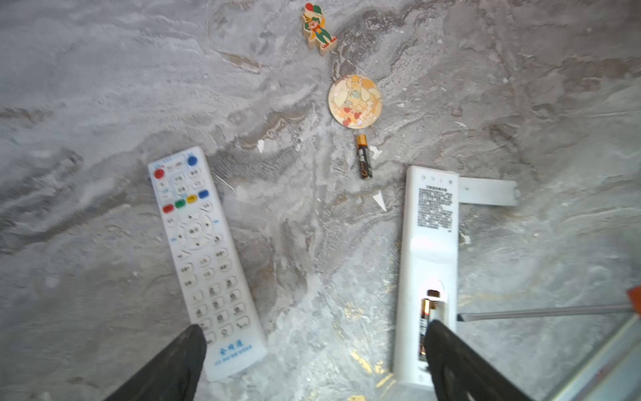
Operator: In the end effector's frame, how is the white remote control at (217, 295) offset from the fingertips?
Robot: left by 0.077 m / down by 0.055 m / forward by 0.074 m
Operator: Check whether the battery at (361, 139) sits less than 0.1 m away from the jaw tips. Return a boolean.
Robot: false
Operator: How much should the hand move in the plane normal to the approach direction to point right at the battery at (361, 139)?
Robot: right by 0.051 m / up by 0.043 m
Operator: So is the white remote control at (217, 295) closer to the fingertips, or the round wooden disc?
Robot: white remote control
